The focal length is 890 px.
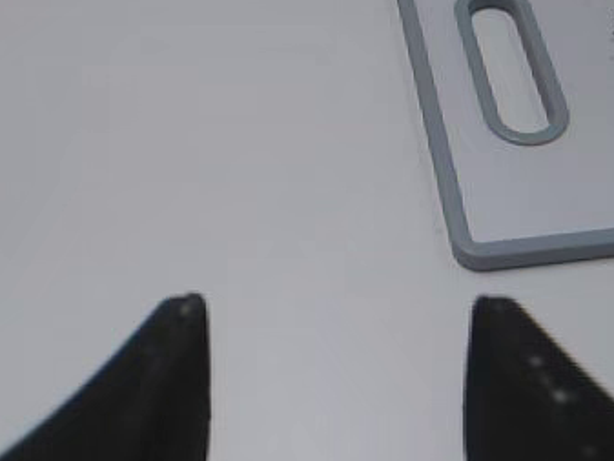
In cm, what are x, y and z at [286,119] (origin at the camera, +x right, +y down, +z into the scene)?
(-1.0, -5.6, 44.6)

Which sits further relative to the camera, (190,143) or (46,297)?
(190,143)

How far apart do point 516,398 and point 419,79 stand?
367 millimetres

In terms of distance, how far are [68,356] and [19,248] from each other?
2.49 inches

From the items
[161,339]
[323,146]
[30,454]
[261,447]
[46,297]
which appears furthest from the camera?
[323,146]

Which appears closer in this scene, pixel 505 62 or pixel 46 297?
pixel 46 297

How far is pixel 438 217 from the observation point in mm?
406

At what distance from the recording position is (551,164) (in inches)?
16.12

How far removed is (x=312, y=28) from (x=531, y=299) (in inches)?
7.62

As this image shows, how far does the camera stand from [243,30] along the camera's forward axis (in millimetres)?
483

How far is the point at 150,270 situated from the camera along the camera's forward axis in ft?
1.329

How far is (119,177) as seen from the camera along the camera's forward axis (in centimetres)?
43.5

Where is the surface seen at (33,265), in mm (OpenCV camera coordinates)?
(-123, 15, 412)

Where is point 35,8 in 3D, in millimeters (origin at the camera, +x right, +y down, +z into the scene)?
(-156, -128, 507)

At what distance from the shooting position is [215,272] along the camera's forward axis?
0.401 meters

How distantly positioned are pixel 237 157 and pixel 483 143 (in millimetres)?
119

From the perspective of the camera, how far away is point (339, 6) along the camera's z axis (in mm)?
487

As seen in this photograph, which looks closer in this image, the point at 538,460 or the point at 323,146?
the point at 538,460

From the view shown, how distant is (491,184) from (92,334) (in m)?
0.187

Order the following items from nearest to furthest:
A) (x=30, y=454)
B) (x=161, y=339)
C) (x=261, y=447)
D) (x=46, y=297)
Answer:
(x=30, y=454) < (x=161, y=339) < (x=261, y=447) < (x=46, y=297)

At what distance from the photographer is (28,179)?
17.30 inches

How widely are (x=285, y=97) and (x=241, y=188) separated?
59 mm

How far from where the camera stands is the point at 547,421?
8.8 cm
